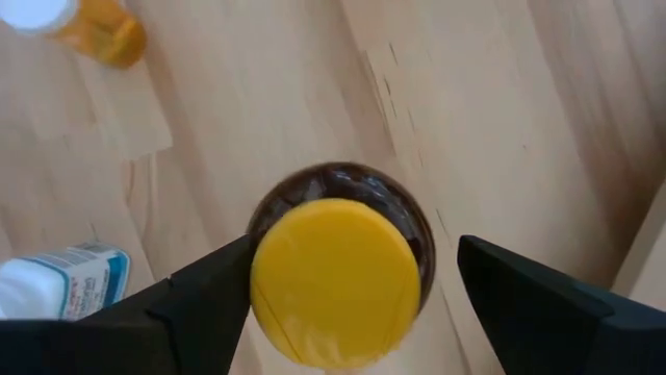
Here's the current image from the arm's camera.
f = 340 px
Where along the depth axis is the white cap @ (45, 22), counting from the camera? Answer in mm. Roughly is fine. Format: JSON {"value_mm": 166}
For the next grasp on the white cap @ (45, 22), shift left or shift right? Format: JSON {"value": "left"}
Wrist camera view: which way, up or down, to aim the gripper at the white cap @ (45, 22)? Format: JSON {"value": "up"}
